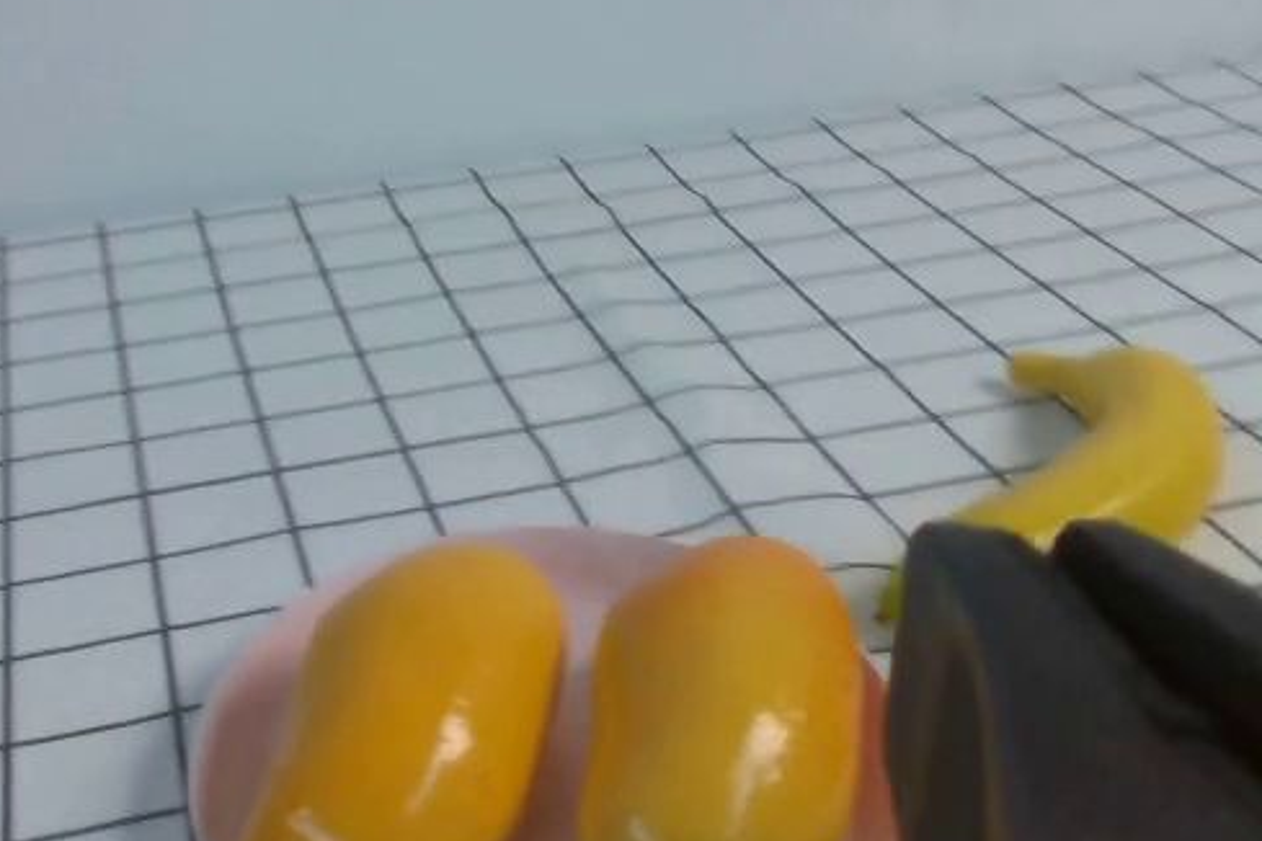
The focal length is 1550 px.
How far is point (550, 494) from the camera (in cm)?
52.9
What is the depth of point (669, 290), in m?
0.65
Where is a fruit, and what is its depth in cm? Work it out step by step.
Location: (393, 793)
Edges: (294, 694), (531, 775)
Size in the image = sqrt((531 - 294)^2 + (775 - 694)^2) = 250 px
Physical size ≈ 6.0 cm
Distance = focal length * physical size / size in the image = 1550 * 6.0 / 250 = 37.2 cm
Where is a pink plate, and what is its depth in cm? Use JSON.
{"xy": [594, 566], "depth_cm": 47.0}
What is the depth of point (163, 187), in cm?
75.0
